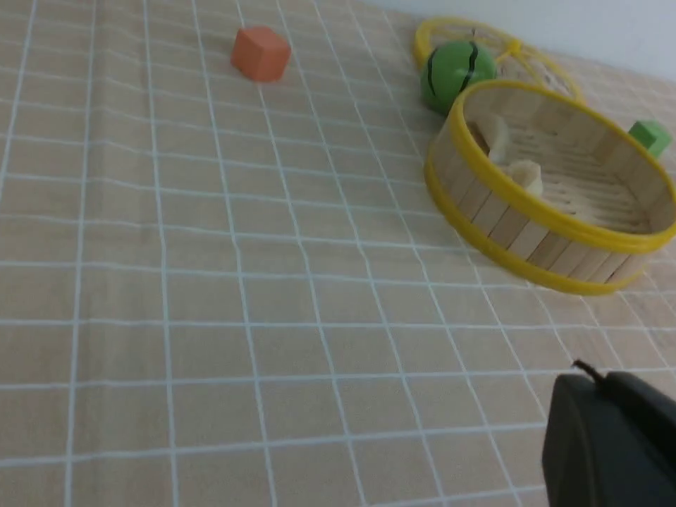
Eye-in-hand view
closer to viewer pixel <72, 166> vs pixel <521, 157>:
pixel <72, 166>
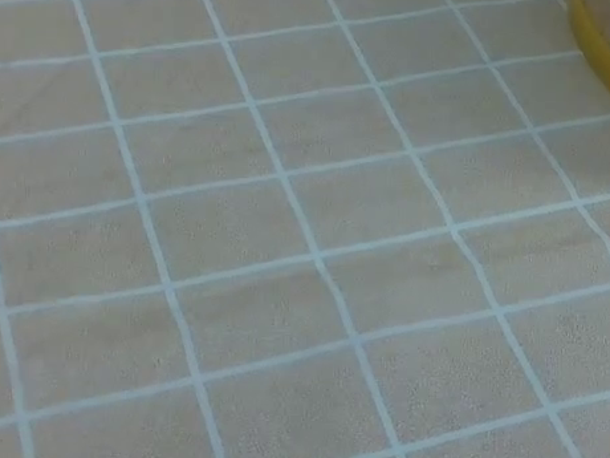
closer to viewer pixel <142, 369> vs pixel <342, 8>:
pixel <142, 369>
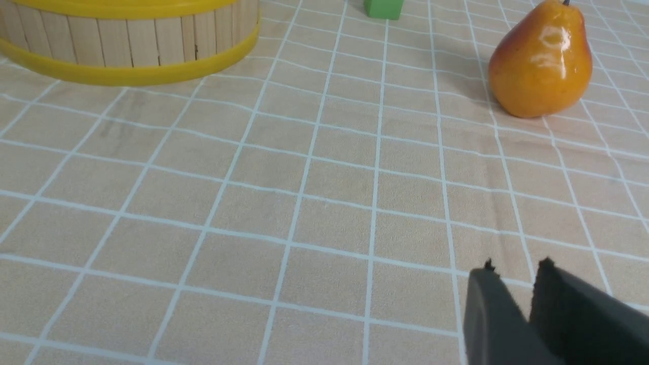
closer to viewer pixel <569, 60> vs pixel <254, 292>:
pixel <254, 292>
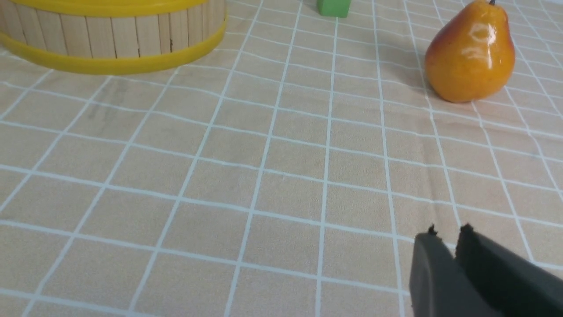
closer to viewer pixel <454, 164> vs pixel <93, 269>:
pixel <93, 269>
